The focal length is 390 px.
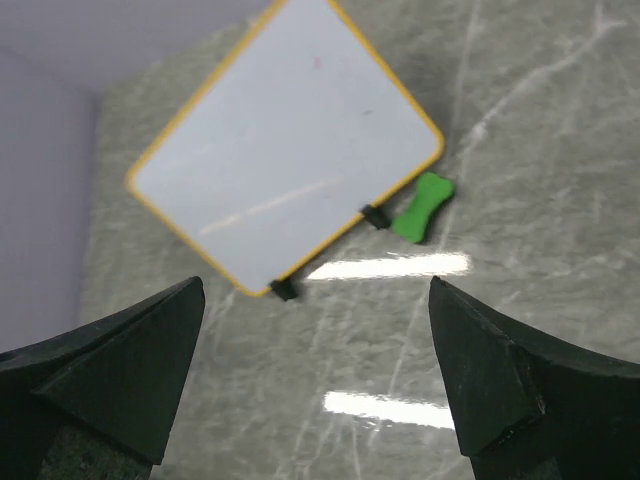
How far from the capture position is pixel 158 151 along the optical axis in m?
0.437

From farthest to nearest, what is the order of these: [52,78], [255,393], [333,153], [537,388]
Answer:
1. [52,78]
2. [255,393]
3. [333,153]
4. [537,388]

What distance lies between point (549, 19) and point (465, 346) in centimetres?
41.6

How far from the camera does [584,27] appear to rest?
0.371 meters

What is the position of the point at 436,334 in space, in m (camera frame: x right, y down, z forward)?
(0.038, 0.034, 0.137)

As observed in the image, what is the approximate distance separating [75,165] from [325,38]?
66.3 cm

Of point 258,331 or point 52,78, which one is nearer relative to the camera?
point 258,331

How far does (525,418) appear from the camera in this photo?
0.075 m

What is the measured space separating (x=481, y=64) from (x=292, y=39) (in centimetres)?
20.3

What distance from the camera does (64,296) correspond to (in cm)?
74.4

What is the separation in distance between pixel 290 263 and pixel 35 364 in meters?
0.407

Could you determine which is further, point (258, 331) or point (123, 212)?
point (123, 212)

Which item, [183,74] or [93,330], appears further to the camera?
[183,74]

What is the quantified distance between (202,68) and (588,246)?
61.4 cm

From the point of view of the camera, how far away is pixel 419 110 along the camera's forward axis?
0.385m

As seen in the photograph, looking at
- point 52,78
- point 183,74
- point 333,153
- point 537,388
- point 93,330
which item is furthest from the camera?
point 52,78

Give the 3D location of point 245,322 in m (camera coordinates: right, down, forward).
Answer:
(-0.112, 0.114, 0.532)

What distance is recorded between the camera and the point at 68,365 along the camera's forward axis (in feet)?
0.243

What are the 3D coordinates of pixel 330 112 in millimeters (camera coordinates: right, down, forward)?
(2, -123, 386)

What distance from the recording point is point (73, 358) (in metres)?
0.077

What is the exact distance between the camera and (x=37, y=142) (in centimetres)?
73.7

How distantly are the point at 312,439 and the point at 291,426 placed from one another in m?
0.032

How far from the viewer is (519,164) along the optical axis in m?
0.383
